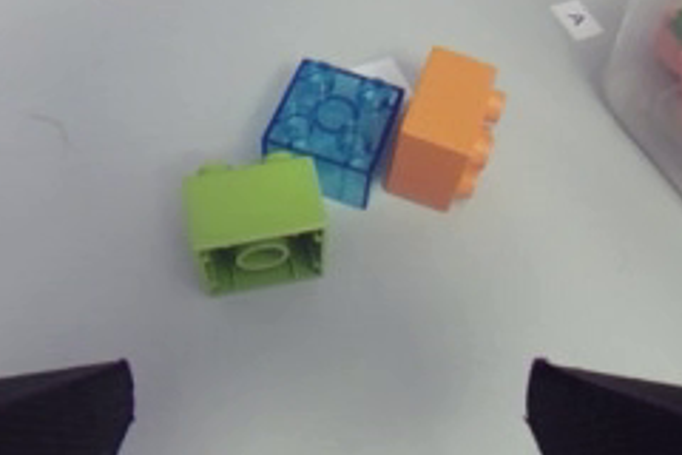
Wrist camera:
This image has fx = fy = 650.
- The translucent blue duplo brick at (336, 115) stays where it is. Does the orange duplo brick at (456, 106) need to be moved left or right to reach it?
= left
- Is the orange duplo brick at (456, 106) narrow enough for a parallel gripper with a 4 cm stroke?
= yep
